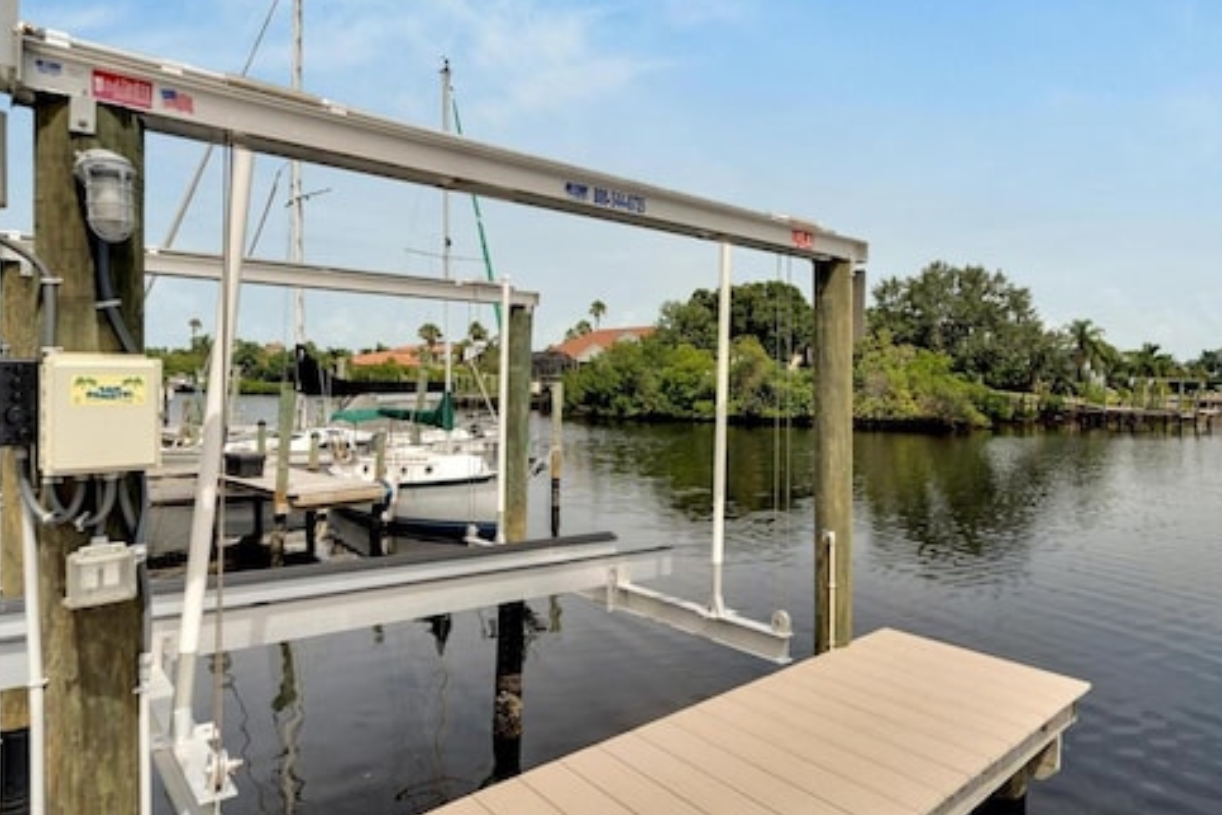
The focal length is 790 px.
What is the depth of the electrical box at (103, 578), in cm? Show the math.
Edge pixels: (65, 573), (139, 573)
Physical size ≈ 27.6 cm
Apparent size = 139 − 65 = 74 px
Depth = focal length × physical size / apparent size = 790 × 27.6 / 74 = 294.6 cm
